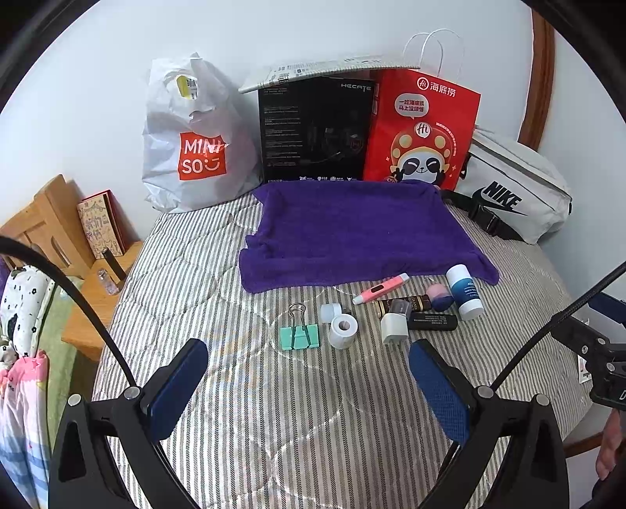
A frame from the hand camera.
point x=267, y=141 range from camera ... 400 mm
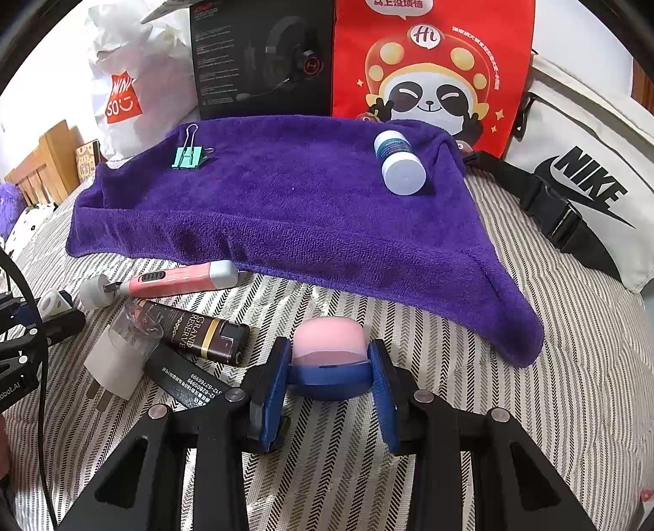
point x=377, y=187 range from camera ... 218 mm
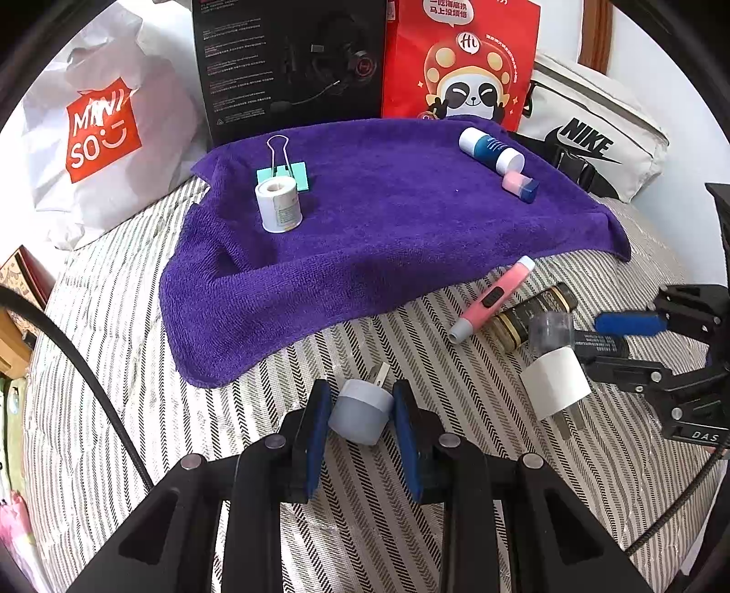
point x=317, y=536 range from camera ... 89 mm
